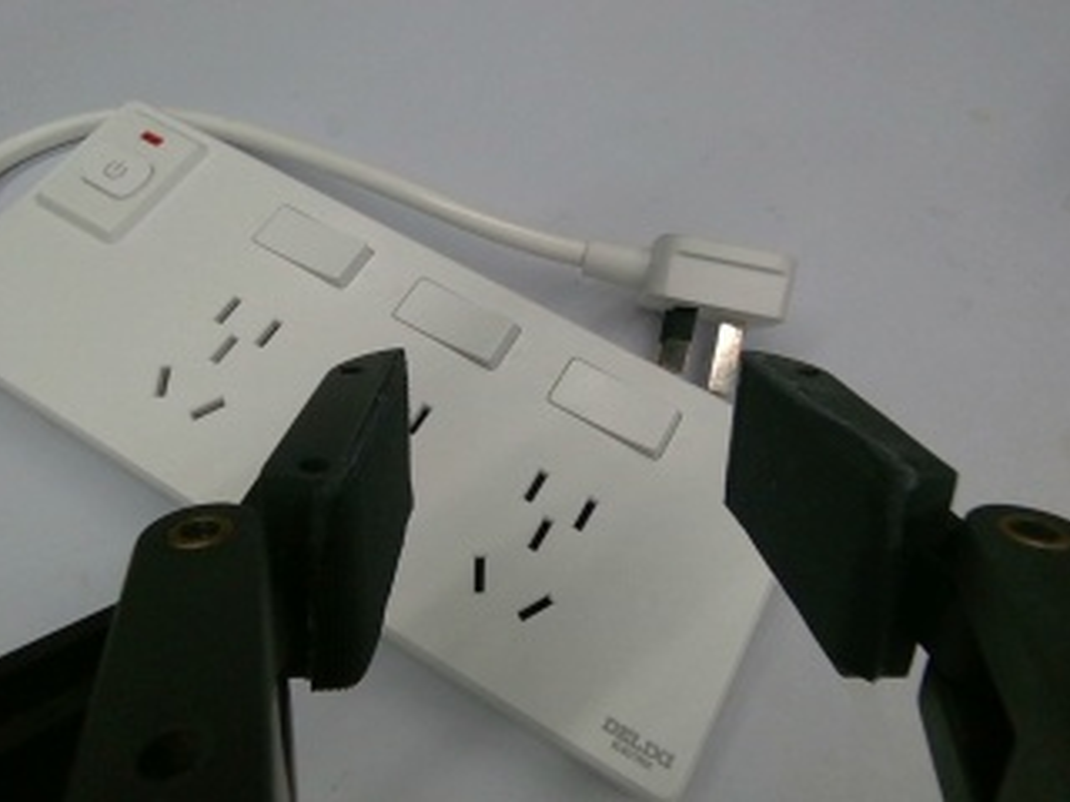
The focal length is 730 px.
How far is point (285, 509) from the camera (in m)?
0.075
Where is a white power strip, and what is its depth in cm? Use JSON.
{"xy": [158, 299], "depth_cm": 18.1}
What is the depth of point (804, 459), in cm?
9.2
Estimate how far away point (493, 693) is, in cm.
14.7
